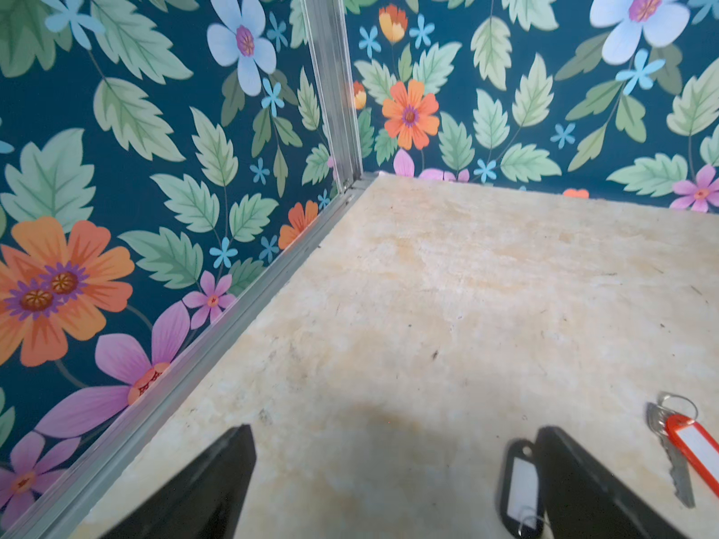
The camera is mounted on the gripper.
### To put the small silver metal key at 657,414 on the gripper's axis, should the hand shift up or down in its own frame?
Down

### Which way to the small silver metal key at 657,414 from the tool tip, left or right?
right

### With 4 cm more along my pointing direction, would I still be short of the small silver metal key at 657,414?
Yep

